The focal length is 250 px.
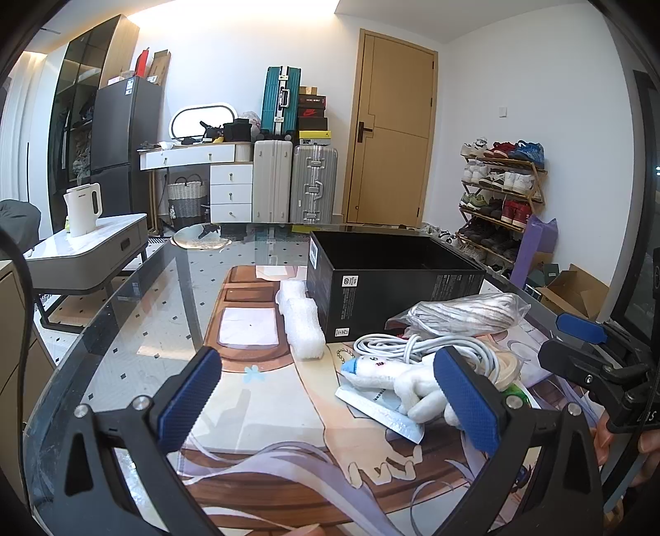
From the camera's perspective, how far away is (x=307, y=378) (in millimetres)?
187

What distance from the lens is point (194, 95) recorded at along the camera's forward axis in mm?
1676

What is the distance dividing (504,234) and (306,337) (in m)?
1.841

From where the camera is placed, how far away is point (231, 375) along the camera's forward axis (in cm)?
17.7

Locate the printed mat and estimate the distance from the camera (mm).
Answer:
(264,412), 151 mm

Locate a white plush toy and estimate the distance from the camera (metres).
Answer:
(396, 379), 0.149 metres

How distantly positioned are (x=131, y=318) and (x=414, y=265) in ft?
1.219

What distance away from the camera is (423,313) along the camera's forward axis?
0.170 m

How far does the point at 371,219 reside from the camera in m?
2.636

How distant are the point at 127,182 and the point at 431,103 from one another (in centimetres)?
304.5

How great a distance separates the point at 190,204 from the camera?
1.805 meters

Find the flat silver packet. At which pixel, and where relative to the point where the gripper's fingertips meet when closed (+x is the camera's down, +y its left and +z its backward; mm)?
(380,408), offset (59, -36, -25)

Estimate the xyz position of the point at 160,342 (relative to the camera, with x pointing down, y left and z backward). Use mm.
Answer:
(66, 164, -201)

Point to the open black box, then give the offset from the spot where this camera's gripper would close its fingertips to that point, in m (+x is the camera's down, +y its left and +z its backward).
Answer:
[392,285], offset (-0.025, -0.055, -0.083)

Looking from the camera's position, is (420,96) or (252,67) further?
(420,96)

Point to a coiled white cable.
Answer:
[417,346]

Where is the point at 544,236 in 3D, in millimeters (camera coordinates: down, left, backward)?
(-220, -1243, -1054)

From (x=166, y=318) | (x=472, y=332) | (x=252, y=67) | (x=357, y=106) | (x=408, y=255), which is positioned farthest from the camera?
(x=357, y=106)

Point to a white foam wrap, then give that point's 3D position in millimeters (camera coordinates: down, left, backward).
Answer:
(303, 326), at (42, 20, -203)

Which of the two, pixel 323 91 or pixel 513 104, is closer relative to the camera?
pixel 513 104

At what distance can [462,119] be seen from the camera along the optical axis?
1833 millimetres

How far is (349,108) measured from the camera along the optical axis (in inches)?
81.22

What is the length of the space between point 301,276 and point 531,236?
4.730 ft
